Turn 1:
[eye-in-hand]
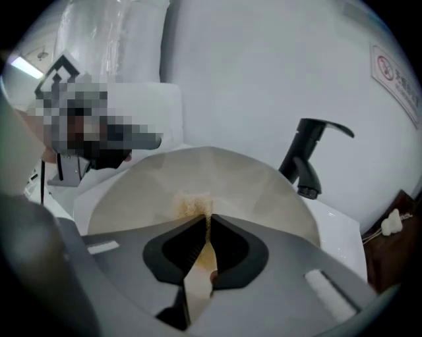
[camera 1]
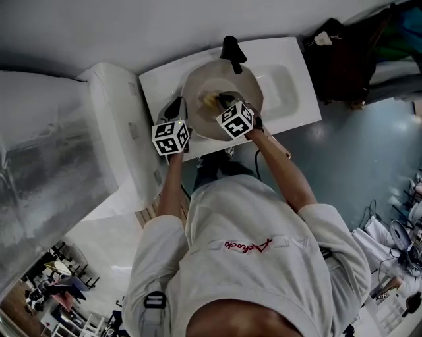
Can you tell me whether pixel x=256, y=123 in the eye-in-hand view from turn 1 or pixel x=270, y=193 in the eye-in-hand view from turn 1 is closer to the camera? Pixel x=270, y=193 in the eye-in-hand view from turn 1.
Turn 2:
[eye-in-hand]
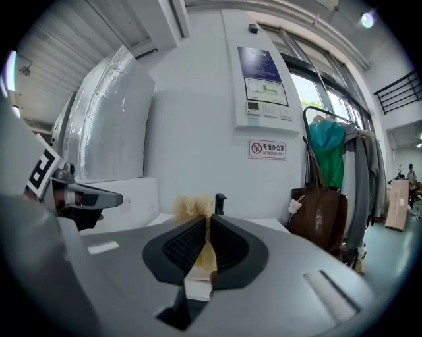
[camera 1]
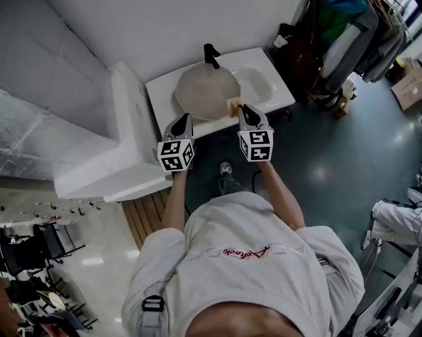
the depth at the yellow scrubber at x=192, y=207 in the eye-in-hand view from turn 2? 11.9 cm.
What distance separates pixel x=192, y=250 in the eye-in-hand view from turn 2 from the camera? 7.8 cm.
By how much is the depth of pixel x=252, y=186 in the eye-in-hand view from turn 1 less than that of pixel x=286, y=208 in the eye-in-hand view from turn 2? 33.9 cm.
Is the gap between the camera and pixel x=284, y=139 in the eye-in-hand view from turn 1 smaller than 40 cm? Yep.
